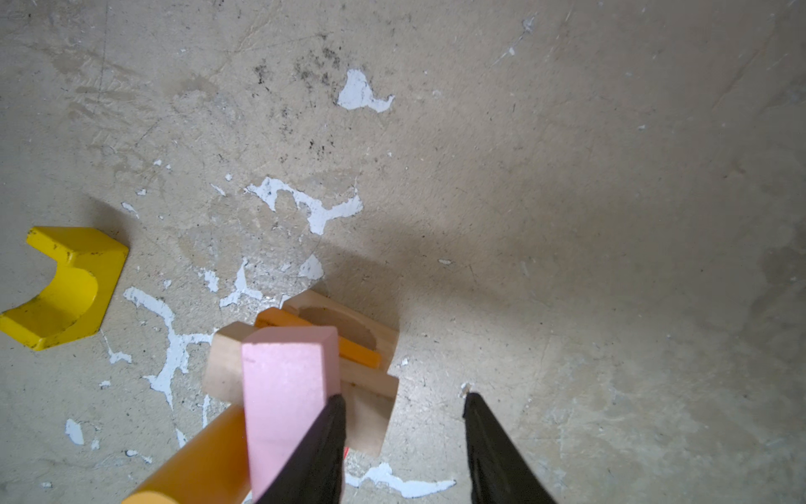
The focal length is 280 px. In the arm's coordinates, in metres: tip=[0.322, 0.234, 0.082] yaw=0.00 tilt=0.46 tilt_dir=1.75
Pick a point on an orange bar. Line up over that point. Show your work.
Orange bar: pixel (354, 352)
Spot straight below the gripper: (403, 387)
Offset right in the picture ≈ -0.023 m
Offset up in the picture ≈ 0.009 m
Picture right, in the arm's axes = (cos(yaw), sin(yaw)) = (cos(0.00), sin(0.00)) = (1.000, 0.000)
Picture up, in the arm's axes = (-sin(yaw), cos(yaw)) = (0.000, 1.000)
Move = offset right × picture right + offset up × picture up = -0.023 × (1.000, 0.000) + 0.009 × (0.000, 1.000) = (-0.023, 0.009) m
New position = tip + move = (0.322, 0.234) + (-0.023, 0.009) = (0.299, 0.243) m
Length of the move = √((-0.023)² + 0.009²) = 0.025 m
Lined up already (within 0.02 m)? 0.025 ≥ 0.02, so no
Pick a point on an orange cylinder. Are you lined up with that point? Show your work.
Orange cylinder: pixel (205, 473)
Spot straight below the gripper: (403, 387)
Offset right in the picture ≈ -0.061 m
Offset up in the picture ≈ -0.014 m
Picture right, in the arm's axes = (cos(yaw), sin(yaw)) = (cos(0.00), sin(0.00)) = (1.000, 0.000)
Picture up, in the arm's axes = (-sin(yaw), cos(yaw)) = (0.000, 1.000)
Move = offset right × picture right + offset up × picture up = -0.061 × (1.000, 0.000) + (-0.014) × (0.000, 1.000) = (-0.061, -0.014) m
New position = tip + move = (0.322, 0.234) + (-0.061, -0.014) = (0.261, 0.220) m
Length of the move = √((-0.061)² + (-0.014)²) = 0.063 m
Lined up (within 0.02 m)? 0.063 ≥ 0.02, so no
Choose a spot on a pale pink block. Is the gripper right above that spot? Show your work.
Pale pink block: pixel (289, 358)
Spot straight below the gripper: (403, 387)
Offset right in the picture ≈ -0.036 m
Offset up in the picture ≈ 0.018 m
Picture right, in the arm's axes = (cos(yaw), sin(yaw)) = (cos(0.00), sin(0.00)) = (1.000, 0.000)
Picture up, in the arm's axes = (-sin(yaw), cos(yaw)) = (0.000, 1.000)
Move = offset right × picture right + offset up × picture up = -0.036 × (1.000, 0.000) + 0.018 × (0.000, 1.000) = (-0.036, 0.018) m
New position = tip + move = (0.322, 0.234) + (-0.036, 0.018) = (0.286, 0.252) m
Length of the move = √((-0.036)² + 0.018²) = 0.040 m
Lined up (within 0.02 m)? 0.040 ≥ 0.02, so no
